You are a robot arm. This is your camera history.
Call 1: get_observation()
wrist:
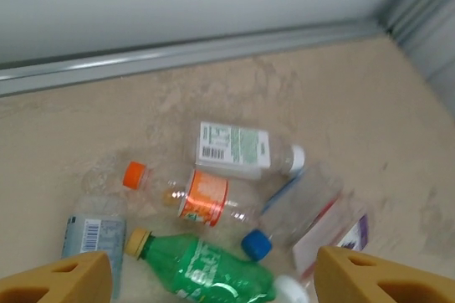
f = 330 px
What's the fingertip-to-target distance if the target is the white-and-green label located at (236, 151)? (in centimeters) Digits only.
32.3
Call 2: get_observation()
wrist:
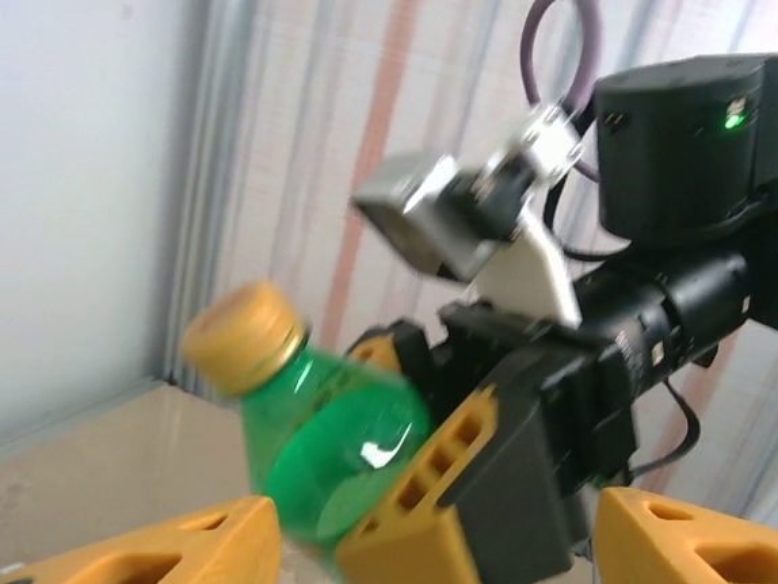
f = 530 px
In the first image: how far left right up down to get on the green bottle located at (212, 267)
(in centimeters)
0.2 right; 17.8 down
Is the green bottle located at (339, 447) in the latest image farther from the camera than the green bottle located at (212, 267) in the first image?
No
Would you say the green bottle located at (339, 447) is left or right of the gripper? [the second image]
left
